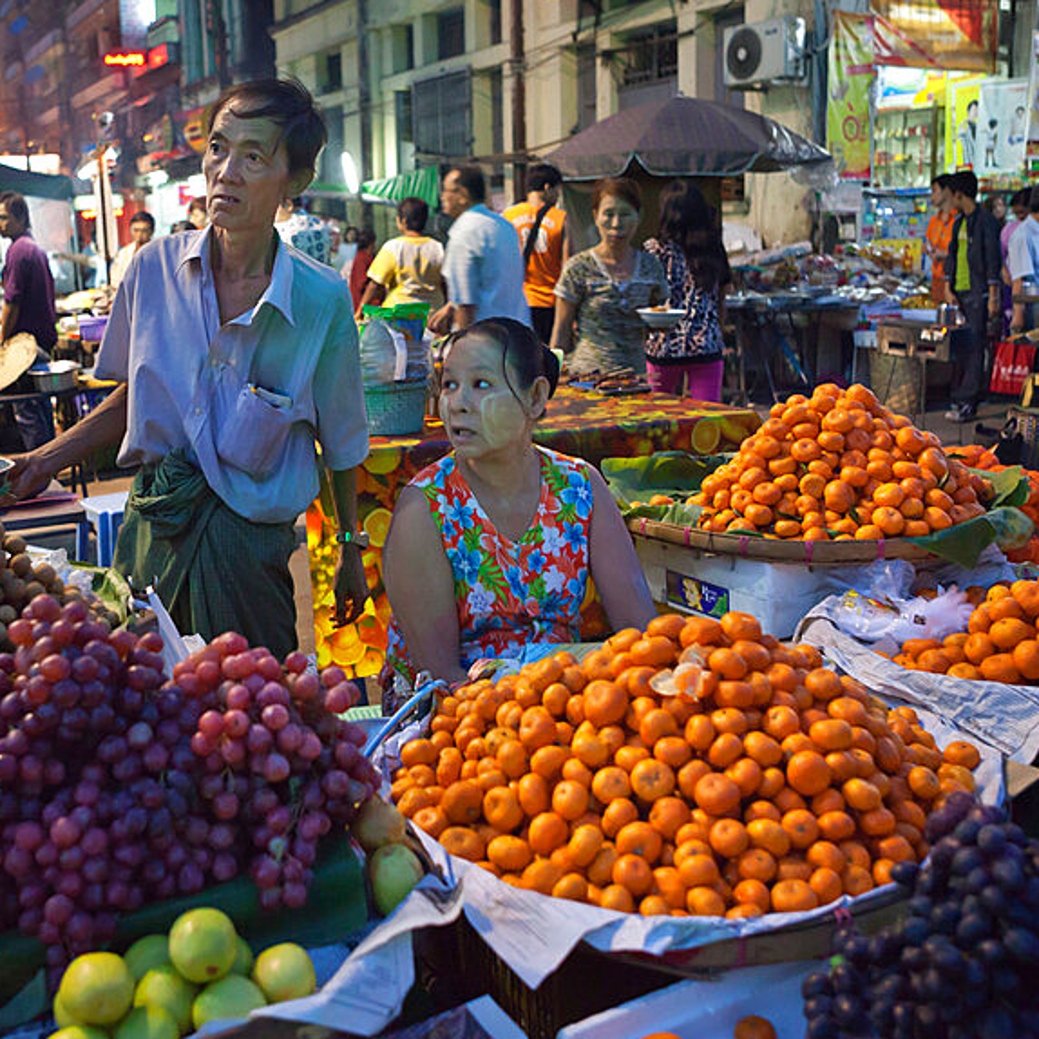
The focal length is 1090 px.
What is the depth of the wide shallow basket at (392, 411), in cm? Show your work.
Endpoints: (365, 407), (426, 407)
Actual size ≈ 23.2 cm
Apparent size = 426 - 365 = 61 px
Distance from the camera = focal length · actual size / apparent size = 1090 · 23.2 / 61 = 414.6 cm
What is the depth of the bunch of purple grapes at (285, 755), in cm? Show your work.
Endpoints: (267, 650), (267, 910)
Actual size ≈ 37.2 cm
Apparent size = 910 - 650 = 260 px
Distance from the camera = focal length · actual size / apparent size = 1090 · 37.2 / 260 = 156.0 cm
